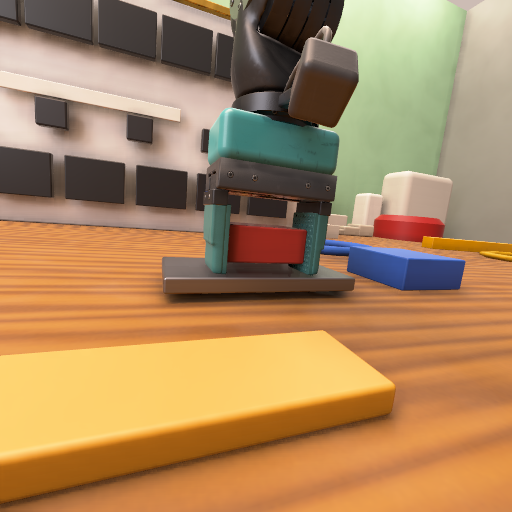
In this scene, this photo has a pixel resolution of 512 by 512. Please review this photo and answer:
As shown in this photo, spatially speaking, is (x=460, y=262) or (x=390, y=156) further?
(x=390, y=156)

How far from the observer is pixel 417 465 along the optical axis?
0.075m

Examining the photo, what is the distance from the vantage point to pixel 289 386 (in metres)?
0.085

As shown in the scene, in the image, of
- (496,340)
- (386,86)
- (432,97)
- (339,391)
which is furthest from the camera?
(432,97)

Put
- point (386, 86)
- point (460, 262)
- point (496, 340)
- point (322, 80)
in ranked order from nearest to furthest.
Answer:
point (322, 80)
point (496, 340)
point (460, 262)
point (386, 86)

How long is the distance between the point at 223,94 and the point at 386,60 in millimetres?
1991

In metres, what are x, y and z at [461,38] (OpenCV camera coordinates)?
(1.702, -1.801, 2.208)

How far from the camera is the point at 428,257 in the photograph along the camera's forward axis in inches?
11.65

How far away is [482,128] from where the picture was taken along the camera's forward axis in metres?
2.048

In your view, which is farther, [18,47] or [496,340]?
[18,47]

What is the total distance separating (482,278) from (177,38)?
77.3 centimetres

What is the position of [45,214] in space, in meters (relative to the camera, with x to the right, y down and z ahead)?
(-0.483, -0.095, 0.611)

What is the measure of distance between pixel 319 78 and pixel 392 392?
12.0 cm

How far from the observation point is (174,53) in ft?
2.011

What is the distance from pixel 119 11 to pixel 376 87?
2033 millimetres

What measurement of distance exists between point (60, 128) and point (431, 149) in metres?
2.684

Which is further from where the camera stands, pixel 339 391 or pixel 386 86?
pixel 386 86

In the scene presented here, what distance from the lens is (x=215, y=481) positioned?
6.5 cm

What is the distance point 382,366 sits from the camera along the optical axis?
126mm

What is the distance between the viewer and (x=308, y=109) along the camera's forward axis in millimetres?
117

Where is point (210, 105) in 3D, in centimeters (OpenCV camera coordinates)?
(-11.8, -38.9, 68.9)

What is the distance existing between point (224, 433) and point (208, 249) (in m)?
0.153

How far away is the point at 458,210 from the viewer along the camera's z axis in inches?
86.37
